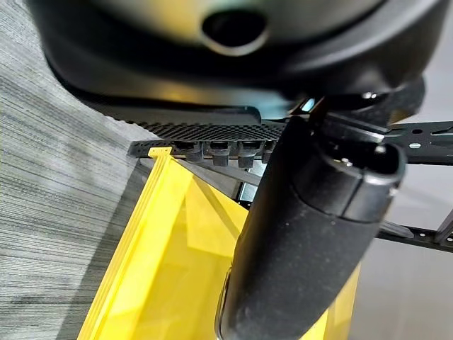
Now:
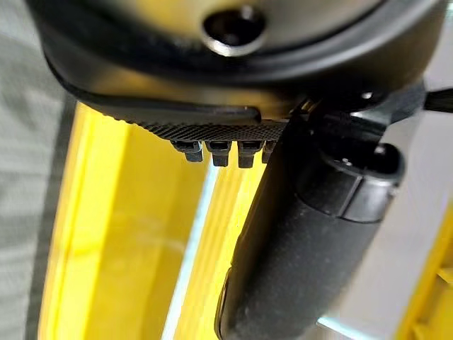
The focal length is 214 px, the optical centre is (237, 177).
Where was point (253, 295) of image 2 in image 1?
on the gripper
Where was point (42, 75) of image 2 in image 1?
[98, 201]
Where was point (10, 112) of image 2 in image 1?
[59, 236]
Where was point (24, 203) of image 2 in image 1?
[42, 328]
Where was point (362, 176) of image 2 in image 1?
on the gripper
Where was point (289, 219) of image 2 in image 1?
on the gripper
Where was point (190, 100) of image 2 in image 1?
on the gripper
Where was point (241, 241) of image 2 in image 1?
on the gripper
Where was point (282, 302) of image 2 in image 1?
on the gripper
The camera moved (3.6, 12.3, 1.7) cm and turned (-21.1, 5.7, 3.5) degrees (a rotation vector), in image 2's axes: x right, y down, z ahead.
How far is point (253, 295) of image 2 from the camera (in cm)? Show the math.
Match in image 1: it moves with the camera, so can't triangulate
Depth ≈ 7.7 cm
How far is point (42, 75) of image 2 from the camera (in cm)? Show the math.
Match in image 1: (98, 201)
Lens distortion: small
Corrected for the turn = (98, 201) rotated by (21.1, -5.7, -3.5) degrees = (62, 130)
Parallax in y = 130 − 75 = 55 px
Pixels from centre = 130 − 177 = -47 px
Depth = (focal length × move down − pixels from centre × move ahead) ÷ parallax = (214 × 12.3 − (-47) × 1.7) ÷ 55 = (2632.2 − (-79.9)) ÷ 55 = 2712.1 ÷ 55 = 49.3 cm
